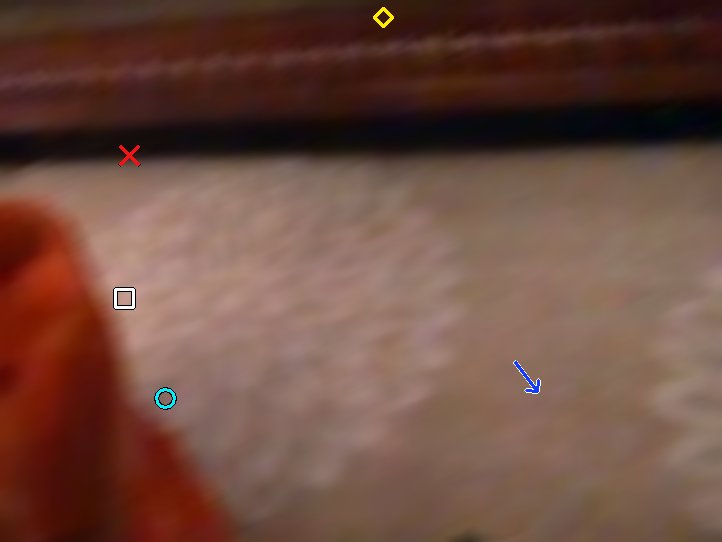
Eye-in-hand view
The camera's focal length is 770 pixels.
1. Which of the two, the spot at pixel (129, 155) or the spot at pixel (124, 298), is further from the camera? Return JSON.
{"answer": "spot at pixel (129, 155)"}
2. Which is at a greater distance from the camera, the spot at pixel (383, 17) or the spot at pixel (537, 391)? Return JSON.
{"answer": "spot at pixel (383, 17)"}
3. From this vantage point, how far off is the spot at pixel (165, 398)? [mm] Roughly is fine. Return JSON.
{"answer_mm": 690}
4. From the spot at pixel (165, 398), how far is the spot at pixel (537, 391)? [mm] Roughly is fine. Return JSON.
{"answer_mm": 322}
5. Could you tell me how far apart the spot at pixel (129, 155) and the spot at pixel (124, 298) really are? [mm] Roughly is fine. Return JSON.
{"answer_mm": 264}
